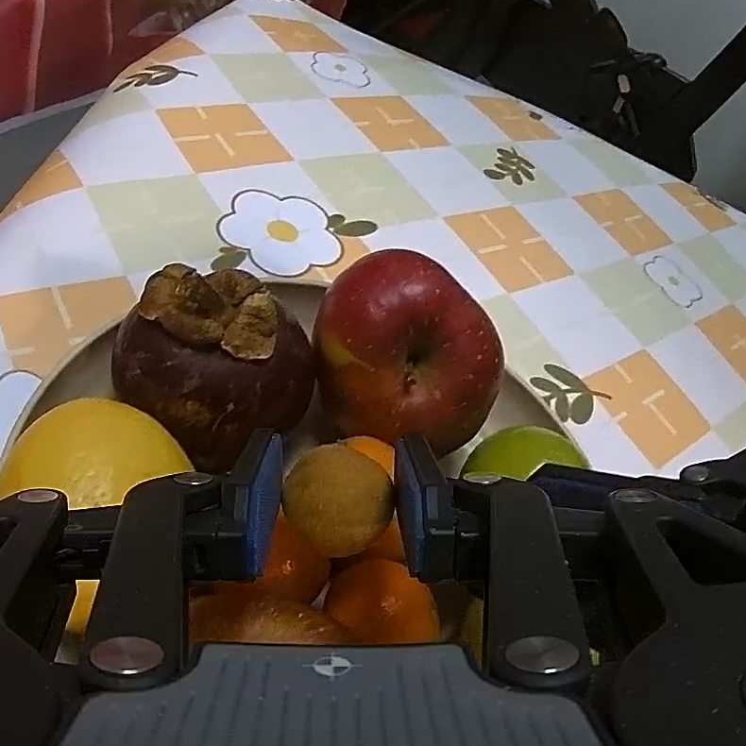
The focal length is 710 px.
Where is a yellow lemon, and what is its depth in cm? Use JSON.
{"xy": [93, 453], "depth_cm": 15.0}
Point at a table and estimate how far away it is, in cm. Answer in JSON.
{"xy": [537, 228], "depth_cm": 37.0}
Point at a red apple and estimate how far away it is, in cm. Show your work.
Pixel: (408, 360)
Opposite edges: (312, 331), (502, 369)
Apparent span = √((502 − 312)² + (369 − 331)²) = 194 px
True span ≈ 5.9 cm
Distance from the camera = focal length × true span ÷ apparent span = 710 × 5.9 ÷ 194 = 21.6 cm
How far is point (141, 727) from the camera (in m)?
0.050
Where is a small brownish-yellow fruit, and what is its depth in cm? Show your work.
Pixel: (339, 495)
Opposite edges: (298, 457), (378, 537)
Apparent span = √((378 − 298)² + (537 − 457)²) = 113 px
True span ≈ 2.4 cm
Distance from the camera = focal length × true span ÷ apparent span = 710 × 2.4 ÷ 113 = 15.1 cm
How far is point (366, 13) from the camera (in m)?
1.202
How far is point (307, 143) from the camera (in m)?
0.363
